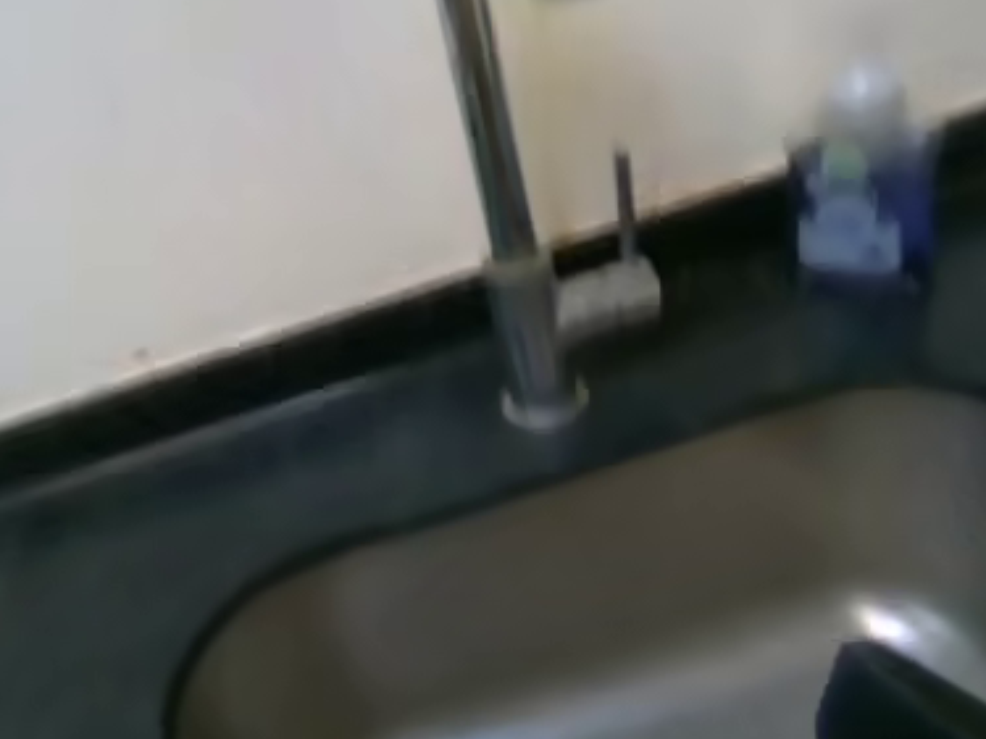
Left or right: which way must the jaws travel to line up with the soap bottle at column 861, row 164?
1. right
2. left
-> 1
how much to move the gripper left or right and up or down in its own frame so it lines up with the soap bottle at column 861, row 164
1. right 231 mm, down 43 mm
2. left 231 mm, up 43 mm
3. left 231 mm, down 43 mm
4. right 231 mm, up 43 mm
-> 1
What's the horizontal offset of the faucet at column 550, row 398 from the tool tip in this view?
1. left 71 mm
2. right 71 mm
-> 2
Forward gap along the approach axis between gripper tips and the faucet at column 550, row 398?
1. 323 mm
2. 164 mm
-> 1
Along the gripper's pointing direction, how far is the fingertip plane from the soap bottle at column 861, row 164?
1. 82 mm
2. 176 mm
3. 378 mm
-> 3
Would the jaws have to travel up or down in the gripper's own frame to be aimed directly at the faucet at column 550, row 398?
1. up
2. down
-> 2
